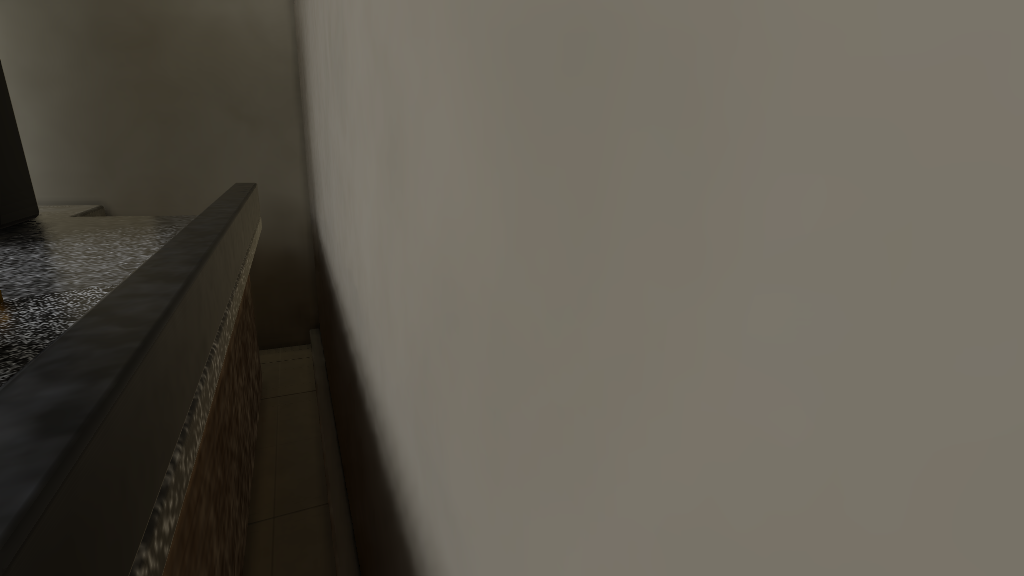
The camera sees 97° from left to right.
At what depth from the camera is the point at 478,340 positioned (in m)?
0.261

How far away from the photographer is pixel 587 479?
0.168 m

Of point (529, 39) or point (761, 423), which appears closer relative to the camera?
point (761, 423)

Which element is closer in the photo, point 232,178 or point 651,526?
point 651,526

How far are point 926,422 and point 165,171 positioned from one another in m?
3.163

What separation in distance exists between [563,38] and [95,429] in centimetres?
46.2

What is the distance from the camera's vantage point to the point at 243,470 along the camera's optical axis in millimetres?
1615

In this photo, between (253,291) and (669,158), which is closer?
(669,158)

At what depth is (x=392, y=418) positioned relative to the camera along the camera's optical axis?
57.0cm

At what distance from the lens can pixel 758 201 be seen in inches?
3.81

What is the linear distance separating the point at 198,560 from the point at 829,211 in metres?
1.257

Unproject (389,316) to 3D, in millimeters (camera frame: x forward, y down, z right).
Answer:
(527, 33, -142)

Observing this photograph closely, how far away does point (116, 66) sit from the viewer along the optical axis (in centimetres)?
227.1

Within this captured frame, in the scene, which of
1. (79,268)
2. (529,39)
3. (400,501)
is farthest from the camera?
(79,268)

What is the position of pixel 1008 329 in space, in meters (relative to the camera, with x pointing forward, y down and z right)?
(0.064, 0.006, 0.070)

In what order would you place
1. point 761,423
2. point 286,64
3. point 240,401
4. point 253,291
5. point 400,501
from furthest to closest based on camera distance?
point 253,291, point 286,64, point 240,401, point 400,501, point 761,423

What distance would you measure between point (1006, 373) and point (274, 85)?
310.3 centimetres

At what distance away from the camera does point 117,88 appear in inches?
90.40

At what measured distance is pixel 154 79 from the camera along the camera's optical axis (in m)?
2.346

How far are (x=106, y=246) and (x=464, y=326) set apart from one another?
188.2 centimetres

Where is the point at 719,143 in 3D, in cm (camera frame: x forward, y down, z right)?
(10.4, -3.3, 4.8)

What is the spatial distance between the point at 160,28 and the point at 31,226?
1.183 m

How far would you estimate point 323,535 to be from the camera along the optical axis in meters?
1.595
